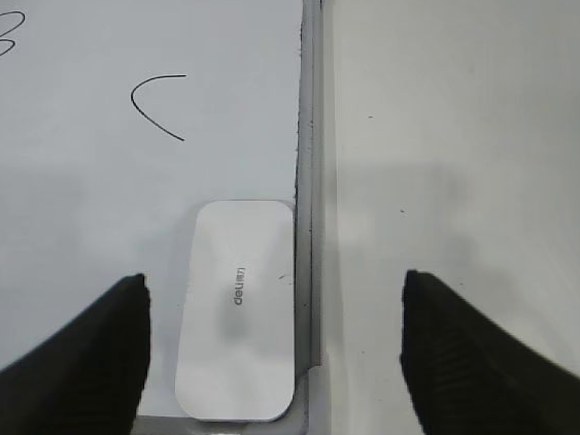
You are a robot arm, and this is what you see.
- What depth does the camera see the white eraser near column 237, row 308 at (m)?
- approximately 0.274 m
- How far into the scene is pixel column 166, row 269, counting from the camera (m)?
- approximately 0.322 m
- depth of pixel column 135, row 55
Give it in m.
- approximately 0.434 m
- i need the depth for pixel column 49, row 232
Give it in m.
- approximately 0.338 m
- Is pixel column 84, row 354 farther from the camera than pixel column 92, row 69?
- no
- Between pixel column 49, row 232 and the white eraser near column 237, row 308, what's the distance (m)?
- approximately 0.152 m
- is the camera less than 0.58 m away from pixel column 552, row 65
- yes
